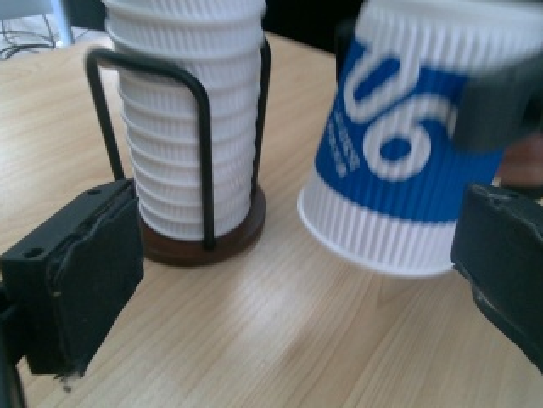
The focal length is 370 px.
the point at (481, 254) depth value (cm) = 8.6
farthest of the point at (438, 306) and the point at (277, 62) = point at (277, 62)
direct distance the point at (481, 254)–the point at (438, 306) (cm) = 17.4
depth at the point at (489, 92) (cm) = 10.0
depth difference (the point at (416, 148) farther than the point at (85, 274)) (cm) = 4.6
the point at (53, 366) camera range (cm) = 7.0
